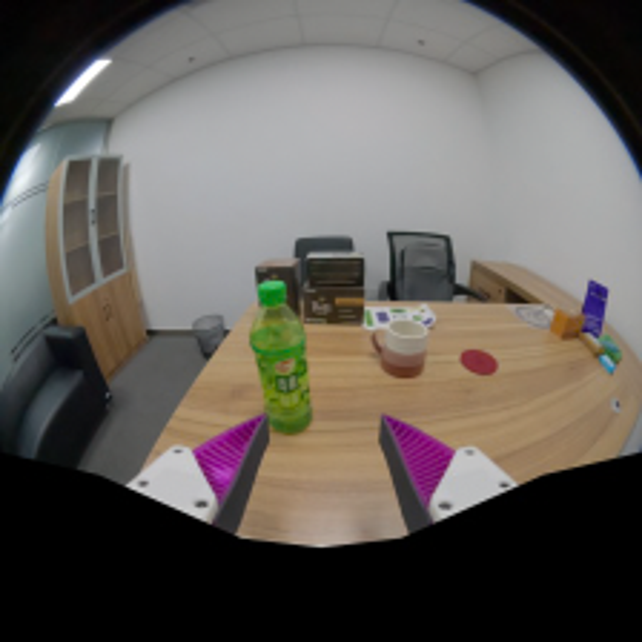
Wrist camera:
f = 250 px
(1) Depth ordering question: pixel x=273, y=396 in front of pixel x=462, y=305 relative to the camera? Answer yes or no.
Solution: yes
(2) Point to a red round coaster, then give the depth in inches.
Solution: x=482, y=365, 16.5 inches
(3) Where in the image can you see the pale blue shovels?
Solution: This photo doesn't show any pale blue shovels.
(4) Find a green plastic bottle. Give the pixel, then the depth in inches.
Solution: x=279, y=362, 10.5 inches
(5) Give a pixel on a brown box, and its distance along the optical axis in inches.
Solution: x=333, y=288, 22.4 inches
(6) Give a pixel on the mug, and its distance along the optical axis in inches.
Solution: x=405, y=345, 15.4 inches
